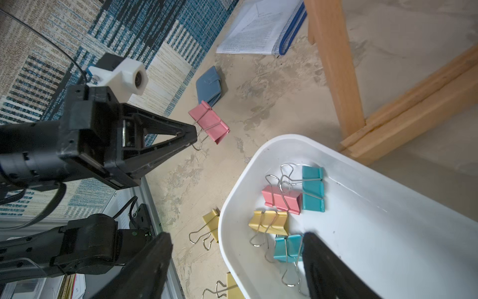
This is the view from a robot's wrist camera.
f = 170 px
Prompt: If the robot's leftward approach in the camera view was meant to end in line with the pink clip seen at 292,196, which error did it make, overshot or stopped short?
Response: overshot

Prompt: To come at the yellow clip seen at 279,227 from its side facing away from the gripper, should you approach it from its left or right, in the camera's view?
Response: right

